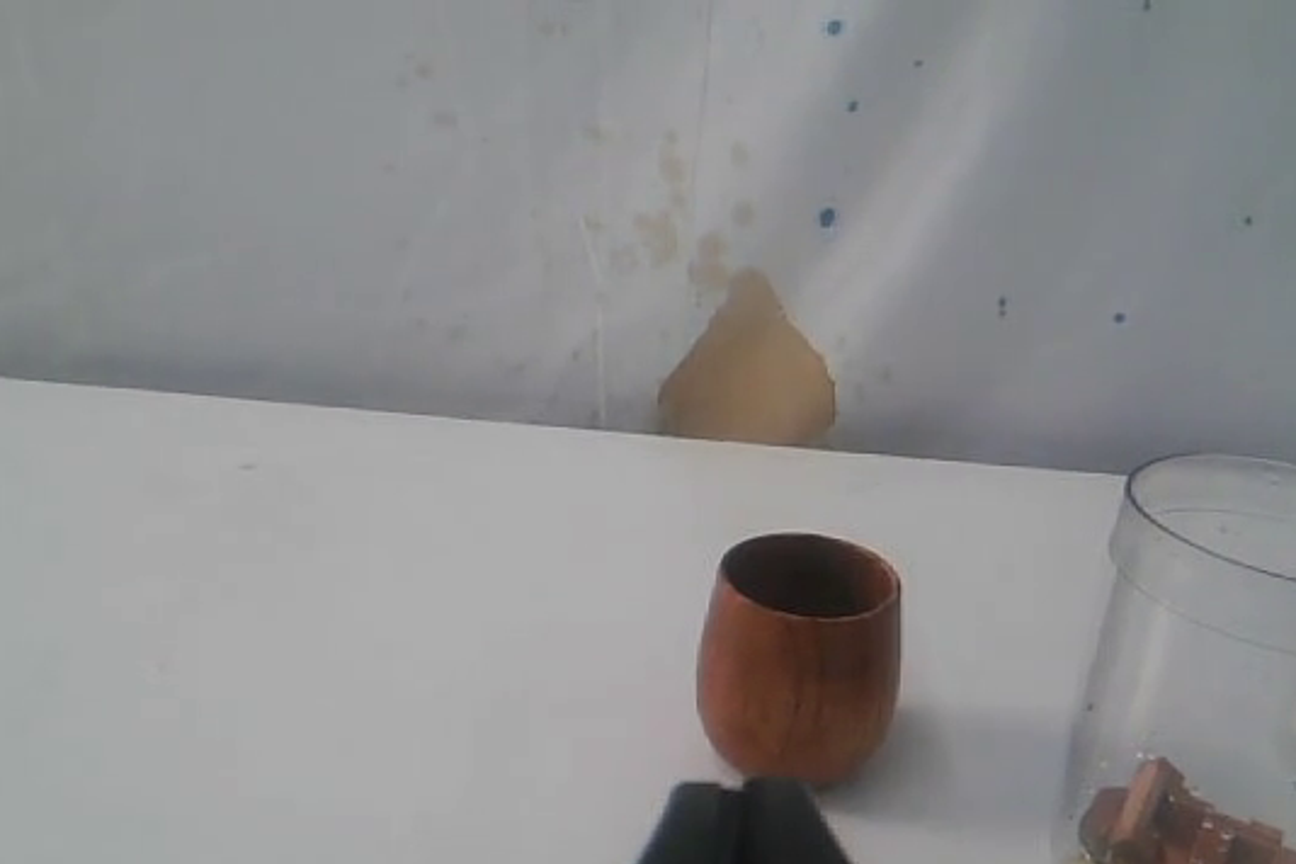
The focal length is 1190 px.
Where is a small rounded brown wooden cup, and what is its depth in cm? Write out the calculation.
Pixel: (799, 654)
Edges: (703, 641), (899, 675)
Size in the image = sqrt((899 - 703)^2 + (675 - 641)^2) = 199 px
Actual size: about 7.1 cm
Depth = focal length * actual size / size in the image = 1190 * 7.1 / 199 = 42.5 cm
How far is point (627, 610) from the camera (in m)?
0.546
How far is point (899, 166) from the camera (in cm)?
70.0
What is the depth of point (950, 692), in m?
0.506
